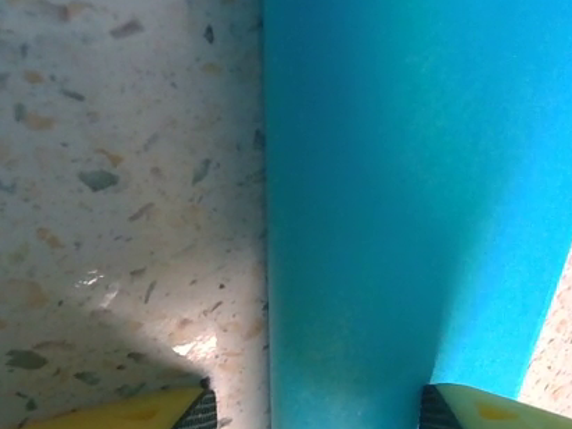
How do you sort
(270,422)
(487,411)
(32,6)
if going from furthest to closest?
(270,422)
(487,411)
(32,6)

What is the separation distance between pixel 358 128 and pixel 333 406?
5.1cm

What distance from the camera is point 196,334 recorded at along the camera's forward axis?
0.276 feet

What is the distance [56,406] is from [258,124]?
0.159 feet

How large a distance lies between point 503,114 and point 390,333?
37mm

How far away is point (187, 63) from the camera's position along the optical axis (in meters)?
0.06

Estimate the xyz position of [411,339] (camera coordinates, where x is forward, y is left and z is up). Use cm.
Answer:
(8.7, -2.0, -2.0)

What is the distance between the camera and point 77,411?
3.03 inches

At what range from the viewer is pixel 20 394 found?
0.241 ft

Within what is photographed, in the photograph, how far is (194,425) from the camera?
85 mm

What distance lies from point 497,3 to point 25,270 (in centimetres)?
6.5

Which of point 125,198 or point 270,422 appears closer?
point 125,198

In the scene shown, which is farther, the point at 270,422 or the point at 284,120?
the point at 270,422

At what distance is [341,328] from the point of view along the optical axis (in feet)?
0.27

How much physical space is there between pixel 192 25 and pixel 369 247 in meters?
0.04

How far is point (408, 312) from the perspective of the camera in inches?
3.28

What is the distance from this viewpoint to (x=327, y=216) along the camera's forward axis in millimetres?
73

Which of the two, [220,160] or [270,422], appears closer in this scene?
[220,160]

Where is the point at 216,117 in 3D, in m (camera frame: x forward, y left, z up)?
(0.068, 0.009, 0.012)

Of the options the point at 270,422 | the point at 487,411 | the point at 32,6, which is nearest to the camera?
the point at 32,6

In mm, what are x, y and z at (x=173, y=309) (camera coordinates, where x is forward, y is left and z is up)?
(79, 16, -14)

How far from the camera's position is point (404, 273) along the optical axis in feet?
0.26

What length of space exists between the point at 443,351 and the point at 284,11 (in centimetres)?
6.3
